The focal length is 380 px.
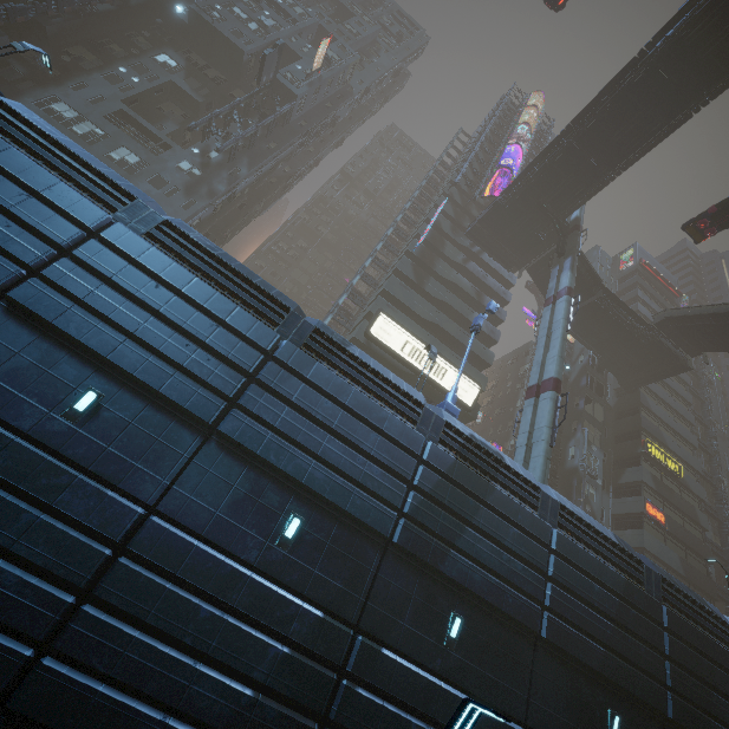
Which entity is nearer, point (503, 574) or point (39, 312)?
point (39, 312)

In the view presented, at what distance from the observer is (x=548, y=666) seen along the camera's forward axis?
1199cm

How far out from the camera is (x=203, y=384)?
10.5 metres

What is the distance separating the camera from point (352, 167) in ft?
258

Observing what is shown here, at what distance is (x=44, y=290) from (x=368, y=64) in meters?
57.4

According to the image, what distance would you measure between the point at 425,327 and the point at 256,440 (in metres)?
25.0

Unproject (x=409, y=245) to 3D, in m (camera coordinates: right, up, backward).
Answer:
(4.24, 11.34, -35.69)

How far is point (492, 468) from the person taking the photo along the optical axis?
1482 centimetres

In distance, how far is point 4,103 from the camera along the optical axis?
37.6 feet

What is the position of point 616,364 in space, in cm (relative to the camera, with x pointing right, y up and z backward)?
(2605, 5, -3920)

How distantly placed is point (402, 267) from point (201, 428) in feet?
88.0

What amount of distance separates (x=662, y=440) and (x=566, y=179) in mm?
27144

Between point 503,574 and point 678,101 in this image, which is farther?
point 678,101

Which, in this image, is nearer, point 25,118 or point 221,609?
point 221,609

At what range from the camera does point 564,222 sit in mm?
33418

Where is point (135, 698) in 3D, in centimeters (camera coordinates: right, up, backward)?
(-453, -660, -753)

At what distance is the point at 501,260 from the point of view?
3852cm

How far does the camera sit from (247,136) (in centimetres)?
3516

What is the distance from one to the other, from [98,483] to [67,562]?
1.59 m

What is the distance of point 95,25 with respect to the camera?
31.2 m

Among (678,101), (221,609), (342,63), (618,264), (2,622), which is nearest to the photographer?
(2,622)

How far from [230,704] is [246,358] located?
26.5 ft

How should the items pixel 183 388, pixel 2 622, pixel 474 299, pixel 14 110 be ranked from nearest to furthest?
pixel 2 622, pixel 183 388, pixel 14 110, pixel 474 299
